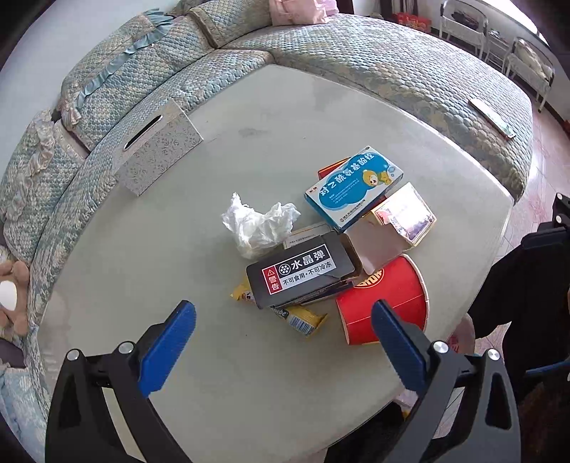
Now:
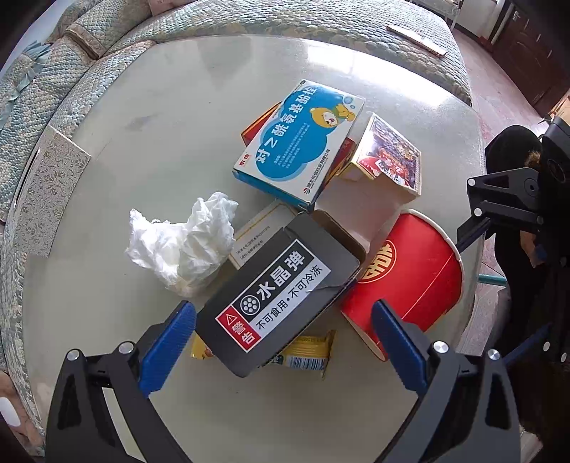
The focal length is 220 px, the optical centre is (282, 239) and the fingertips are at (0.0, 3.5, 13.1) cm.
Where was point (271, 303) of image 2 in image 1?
[296, 272]
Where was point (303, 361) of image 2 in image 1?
[299, 322]
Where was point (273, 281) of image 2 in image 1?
[302, 261]
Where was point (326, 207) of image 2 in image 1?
[350, 234]
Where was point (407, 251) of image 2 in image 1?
[391, 279]
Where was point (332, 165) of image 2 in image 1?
[363, 209]
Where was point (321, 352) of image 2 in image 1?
[312, 321]
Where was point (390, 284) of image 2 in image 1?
[371, 294]
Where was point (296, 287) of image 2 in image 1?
[313, 269]
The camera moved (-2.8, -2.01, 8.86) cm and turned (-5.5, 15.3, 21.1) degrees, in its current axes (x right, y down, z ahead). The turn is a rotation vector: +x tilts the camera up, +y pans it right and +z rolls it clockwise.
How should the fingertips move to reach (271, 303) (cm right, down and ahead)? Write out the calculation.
Same point in image 1: (296, 272)
Lens distortion: small
With the camera's turn undone = (296, 272) rotated by (5.5, -15.3, -21.1) degrees = (245, 255)
Parallax in y = 255 - 303 = -48 px
Pixels from centre = 255 - 239 = 16 px
Depth = (focal length * move down - pixels from centre * move ahead) / parallax = (220 * (-2.01) - 16 * 8.86) / (-48) = (-442.2 - 141.76) / (-48) = -583.96 / (-48) = 12.2 cm
Right of the camera = (x - centre x) * depth / focal length = (271 - 282) * 12.2 / 220 = -0.6 cm
Down from the camera = (y - centre y) * depth / focal length = (303 - 239) * 12.2 / 220 = 3.5 cm
Offset = (right, down, depth) - fingertips = (-0.6, 3.5, 12.2) - (0.0, 3.5, 13.1) = (-0.6, 0.0, -0.9) cm
Between the fingers? yes
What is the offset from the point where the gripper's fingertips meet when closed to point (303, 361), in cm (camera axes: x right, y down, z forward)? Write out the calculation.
Same point in image 1: (299, 322)
Lens distortion: too large to triangulate
Depth ≈ 13.2 cm
Right of the camera ≈ 1.4 cm
Down from the camera ≈ 8.3 cm
Offset = (right, down, depth) - fingertips = (1.4, 8.3, 13.2) - (0.0, 3.5, 13.1) = (1.4, 4.8, 0.1) cm
Between the fingers? no
